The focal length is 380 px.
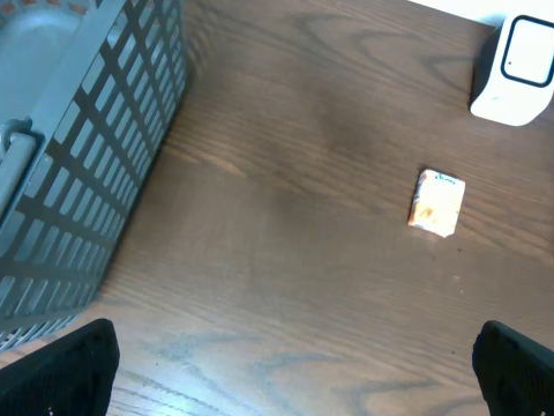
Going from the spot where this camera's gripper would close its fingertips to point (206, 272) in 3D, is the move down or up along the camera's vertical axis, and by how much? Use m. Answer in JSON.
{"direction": "down", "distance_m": 0.042}

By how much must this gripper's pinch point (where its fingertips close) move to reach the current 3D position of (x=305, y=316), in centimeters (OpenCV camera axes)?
(3.1, 9.4, 34.7)

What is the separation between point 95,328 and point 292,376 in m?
0.375

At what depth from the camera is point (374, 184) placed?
489 mm

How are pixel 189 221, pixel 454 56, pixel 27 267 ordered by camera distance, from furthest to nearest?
pixel 454 56, pixel 189 221, pixel 27 267

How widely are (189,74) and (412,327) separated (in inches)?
17.18

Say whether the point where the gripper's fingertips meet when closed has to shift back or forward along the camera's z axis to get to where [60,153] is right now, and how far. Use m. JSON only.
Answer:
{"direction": "forward", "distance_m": 0.140}

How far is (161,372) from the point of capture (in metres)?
0.418

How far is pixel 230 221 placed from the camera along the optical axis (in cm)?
46.6

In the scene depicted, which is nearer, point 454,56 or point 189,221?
point 189,221

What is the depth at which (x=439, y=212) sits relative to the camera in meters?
0.457

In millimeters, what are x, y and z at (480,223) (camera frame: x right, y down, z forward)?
(271, 21, 484)

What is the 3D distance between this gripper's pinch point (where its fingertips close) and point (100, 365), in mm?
48

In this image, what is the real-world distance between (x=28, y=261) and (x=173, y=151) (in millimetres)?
265

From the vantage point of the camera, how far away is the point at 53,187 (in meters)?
0.242

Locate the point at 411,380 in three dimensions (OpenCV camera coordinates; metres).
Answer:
(0.158, 0.202, 0.430)

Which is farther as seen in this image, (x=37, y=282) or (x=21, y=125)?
(x=37, y=282)

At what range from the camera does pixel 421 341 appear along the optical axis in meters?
0.442

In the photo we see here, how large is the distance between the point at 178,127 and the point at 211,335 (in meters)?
0.263

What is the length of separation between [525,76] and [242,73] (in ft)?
1.222

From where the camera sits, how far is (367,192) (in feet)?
1.594

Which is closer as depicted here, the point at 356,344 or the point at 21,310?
the point at 21,310

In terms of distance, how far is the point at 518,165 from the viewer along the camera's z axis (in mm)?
510

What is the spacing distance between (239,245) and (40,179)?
260 mm

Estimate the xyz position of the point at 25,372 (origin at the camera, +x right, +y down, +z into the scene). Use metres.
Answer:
(-0.046, 0.030, 0.070)

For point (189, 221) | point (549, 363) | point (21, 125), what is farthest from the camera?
point (189, 221)

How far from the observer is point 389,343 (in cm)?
43.9
